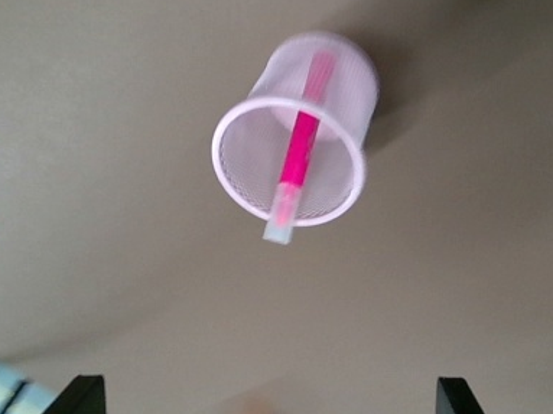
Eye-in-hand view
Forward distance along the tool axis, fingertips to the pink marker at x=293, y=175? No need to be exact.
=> 17 centimeters.
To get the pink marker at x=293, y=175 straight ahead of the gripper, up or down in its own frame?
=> Up.
